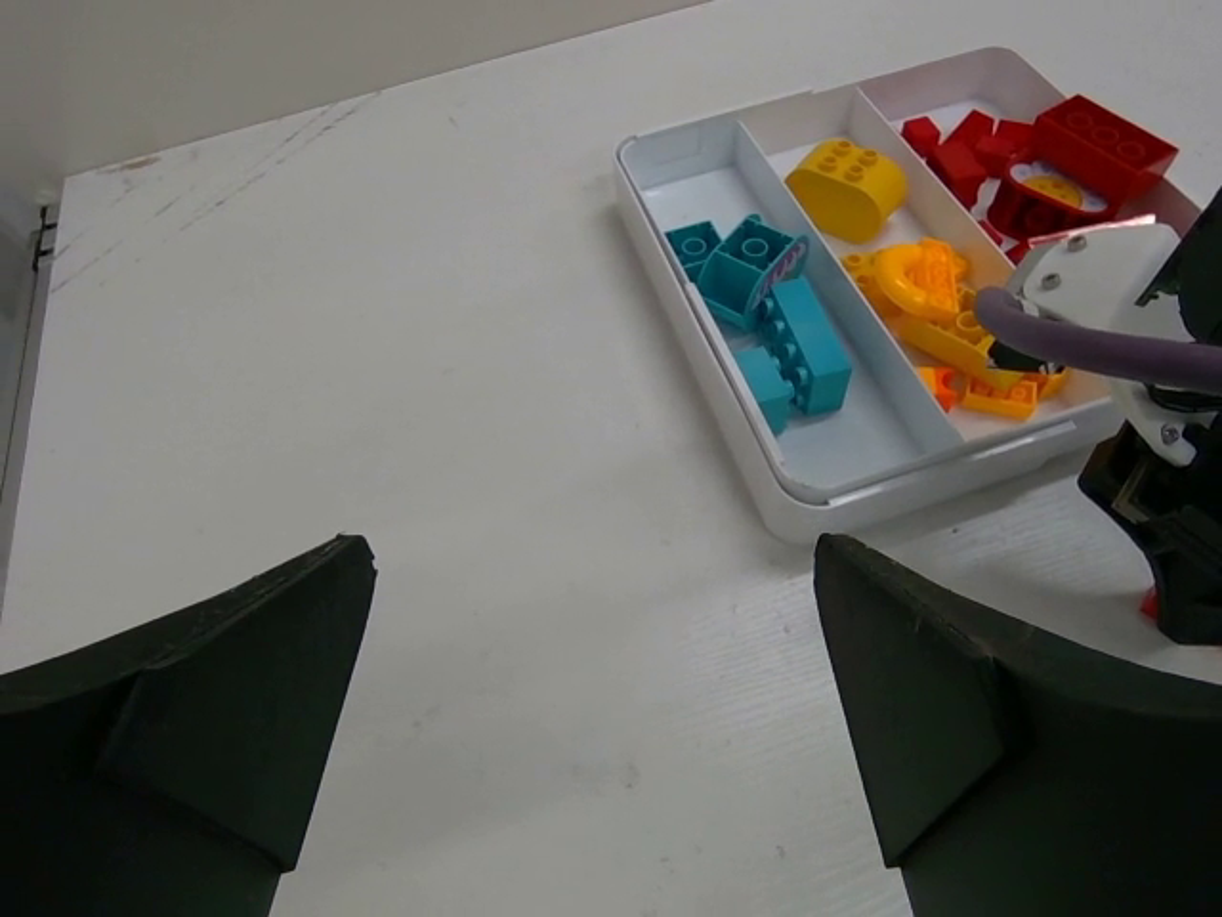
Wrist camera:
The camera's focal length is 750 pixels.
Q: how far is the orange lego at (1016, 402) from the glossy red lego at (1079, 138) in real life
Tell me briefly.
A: approx 0.154 m
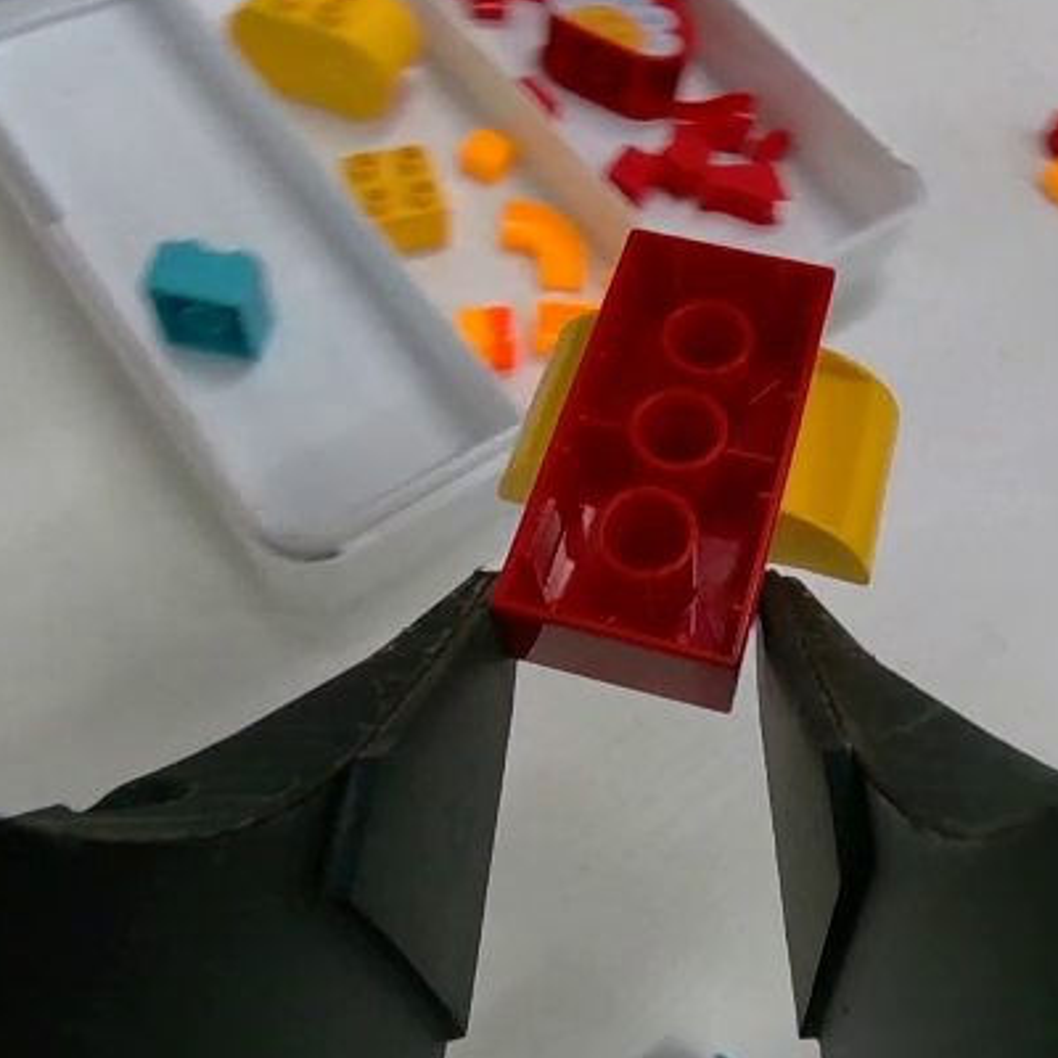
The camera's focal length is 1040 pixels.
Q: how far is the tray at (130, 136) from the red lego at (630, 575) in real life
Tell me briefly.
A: approx 0.338 m
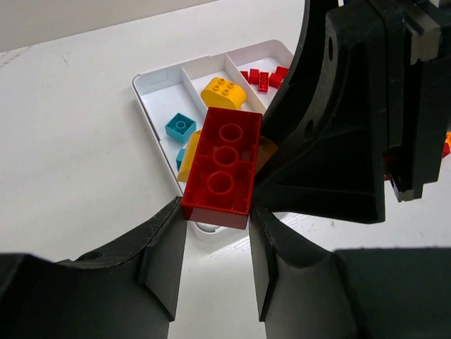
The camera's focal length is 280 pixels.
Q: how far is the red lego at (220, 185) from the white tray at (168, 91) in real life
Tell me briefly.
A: approx 0.351 m
